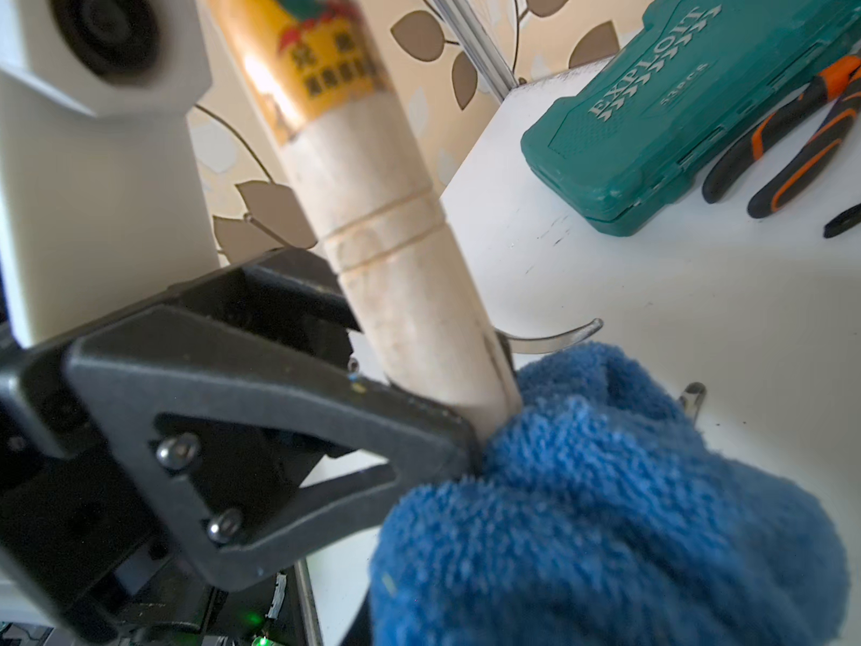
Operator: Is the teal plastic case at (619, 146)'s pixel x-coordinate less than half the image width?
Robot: no
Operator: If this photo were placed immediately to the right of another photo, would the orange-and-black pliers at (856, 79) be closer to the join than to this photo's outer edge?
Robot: no
